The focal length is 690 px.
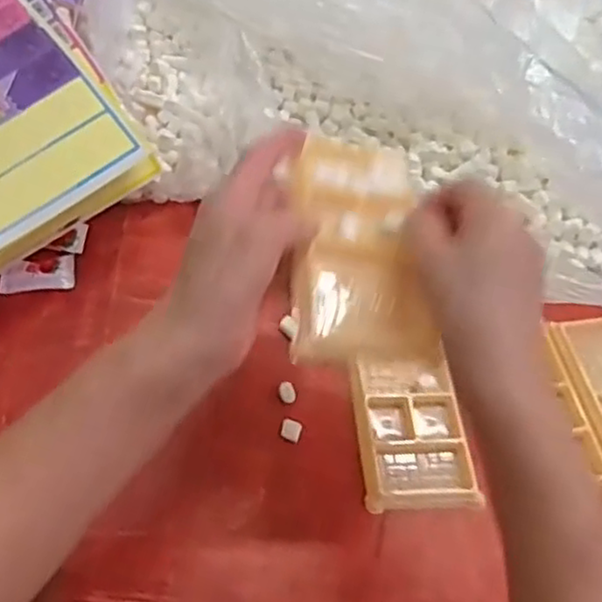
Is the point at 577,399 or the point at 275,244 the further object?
the point at 577,399

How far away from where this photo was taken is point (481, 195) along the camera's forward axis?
353 millimetres

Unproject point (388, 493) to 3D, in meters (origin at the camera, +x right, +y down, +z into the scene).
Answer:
(0.057, 0.128, 0.491)

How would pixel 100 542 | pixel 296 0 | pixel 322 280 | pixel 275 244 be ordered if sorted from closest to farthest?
pixel 275 244
pixel 322 280
pixel 100 542
pixel 296 0

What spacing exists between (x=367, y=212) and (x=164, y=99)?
26.2 cm

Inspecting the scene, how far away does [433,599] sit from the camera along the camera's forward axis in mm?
467

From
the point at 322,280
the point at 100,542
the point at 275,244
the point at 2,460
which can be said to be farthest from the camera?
the point at 100,542

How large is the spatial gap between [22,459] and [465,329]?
21.0 centimetres

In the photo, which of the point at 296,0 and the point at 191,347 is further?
the point at 296,0

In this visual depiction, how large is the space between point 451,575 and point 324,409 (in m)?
0.130

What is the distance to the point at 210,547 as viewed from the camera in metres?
0.461

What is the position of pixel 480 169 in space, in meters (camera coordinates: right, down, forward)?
(0.154, -0.115, 0.599)

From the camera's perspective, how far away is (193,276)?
12.58 inches

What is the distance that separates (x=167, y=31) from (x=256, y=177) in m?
0.307

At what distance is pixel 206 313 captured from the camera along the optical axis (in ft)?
1.036

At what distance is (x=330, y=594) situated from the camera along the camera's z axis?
46.0 cm

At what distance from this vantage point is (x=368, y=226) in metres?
0.392

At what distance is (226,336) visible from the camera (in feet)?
1.050

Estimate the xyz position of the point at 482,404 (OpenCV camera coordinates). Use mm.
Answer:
(84, 47, 339)

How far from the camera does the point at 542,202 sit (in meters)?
0.596

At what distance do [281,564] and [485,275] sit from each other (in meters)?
0.241

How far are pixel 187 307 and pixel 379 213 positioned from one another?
0.448 feet

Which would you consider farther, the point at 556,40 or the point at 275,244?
the point at 556,40
